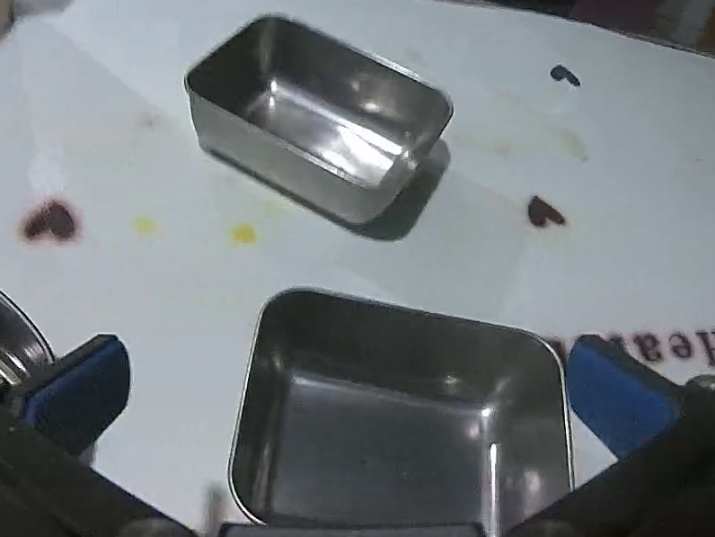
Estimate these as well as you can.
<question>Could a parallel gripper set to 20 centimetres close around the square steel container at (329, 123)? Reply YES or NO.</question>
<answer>YES</answer>
